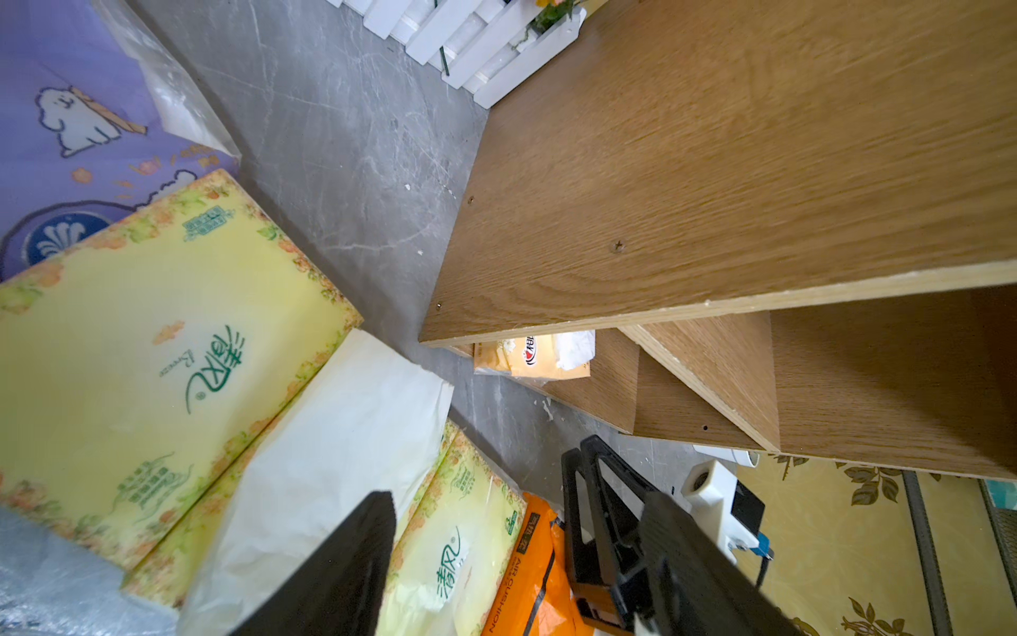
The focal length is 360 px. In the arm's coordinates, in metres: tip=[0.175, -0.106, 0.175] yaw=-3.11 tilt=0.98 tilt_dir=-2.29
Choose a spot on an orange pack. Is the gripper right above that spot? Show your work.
Orange pack: at (534, 606)
Going straight down, the gripper lands at: (356, 455)
Gap right in the picture ~ 0.124 m
Gap up in the picture ~ -0.104 m
Picture right, in the arm's axes = (cos(yaw), sin(yaw)) = (cos(-3.11), sin(-3.11)) = (-1.000, -0.032)
Picture up, in the arm's axes = (-sin(yaw), cos(yaw)) = (0.032, -1.000)
Move = gap right * picture right + gap up * picture up = 0.124 * (-1.000, -0.032) + (-0.104) * (0.032, -1.000) = (-0.127, 0.100) m
Target = tip + move = (0.175, -0.106) + (-0.127, 0.100) = (0.048, -0.006) m
Length of the move = sqrt((-0.127)**2 + 0.100**2) = 0.162 m
Lined up (within 0.02 m)? 0.162 >= 0.02, so no
